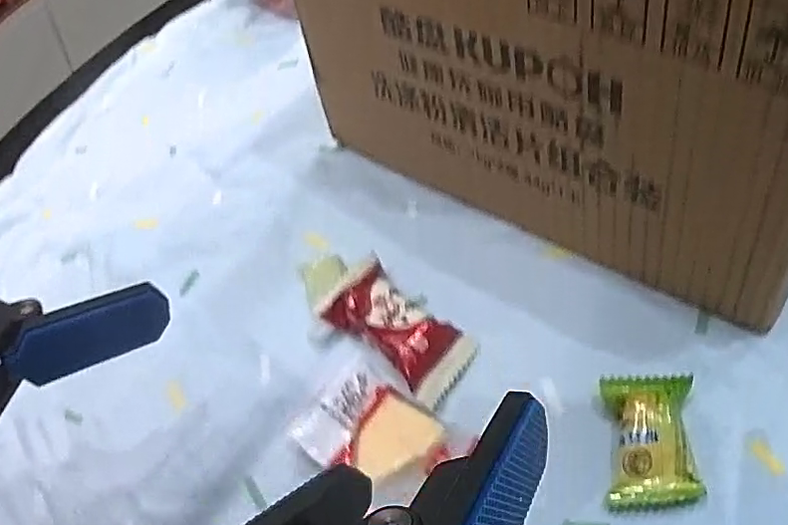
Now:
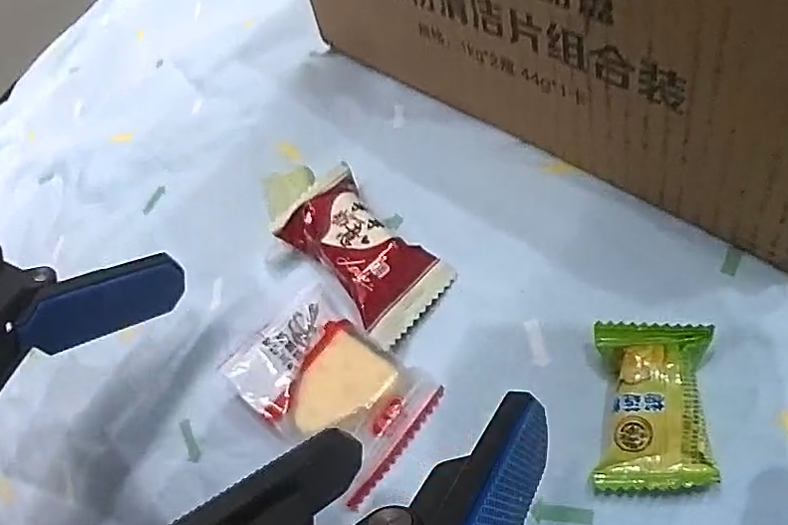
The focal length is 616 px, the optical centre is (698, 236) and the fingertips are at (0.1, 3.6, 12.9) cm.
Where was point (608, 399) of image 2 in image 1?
[614, 436]
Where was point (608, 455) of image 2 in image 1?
[618, 480]
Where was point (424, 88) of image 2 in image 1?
[433, 183]
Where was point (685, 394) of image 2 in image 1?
[675, 429]
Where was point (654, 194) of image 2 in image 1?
[636, 272]
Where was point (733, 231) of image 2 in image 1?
[703, 299]
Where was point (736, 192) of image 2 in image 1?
[704, 270]
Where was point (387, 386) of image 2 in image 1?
[434, 438]
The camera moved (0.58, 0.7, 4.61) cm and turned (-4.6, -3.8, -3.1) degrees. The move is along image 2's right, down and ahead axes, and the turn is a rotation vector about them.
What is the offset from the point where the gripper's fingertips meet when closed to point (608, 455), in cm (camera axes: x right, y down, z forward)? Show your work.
In image 1: (618, 480)
Lens distortion: large, but it mostly cancels out here
With the camera's turn undone = (618, 480) rotated by (4.6, 3.8, 3.1) degrees = (650, 420)
Shift in x = 650 - 608 = 42 px
Pixels from centre = 650 - 698 = -48 px
Depth = (focal length * move right - pixels from centre * move ahead) / shift = (616 * 0.58 - (-48) * 4.61) / 42 = (357.28 - (-221.28)) / 42 = 578.56 / 42 = 13.8 cm
Right of the camera: about -2.1 cm
Down from the camera: about 5.2 cm
Offset = (right, down, depth) - fingertips = (-2.1, 5.2, 13.8) - (0.1, 3.6, 12.9) = (-2.2, 1.6, 0.9) cm
Between the fingers? maybe
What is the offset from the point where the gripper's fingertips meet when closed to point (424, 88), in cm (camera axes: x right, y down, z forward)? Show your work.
In image 1: (433, 183)
Lens distortion: too large to triangulate
Estimated depth: about 21.3 cm
Right of the camera: about -10.4 cm
Down from the camera: about -5.7 cm
Offset = (right, down, depth) - fingertips = (-10.4, -5.7, 21.3) - (0.1, 3.6, 12.9) = (-10.5, -9.3, 8.4) cm
Between the fingers? no
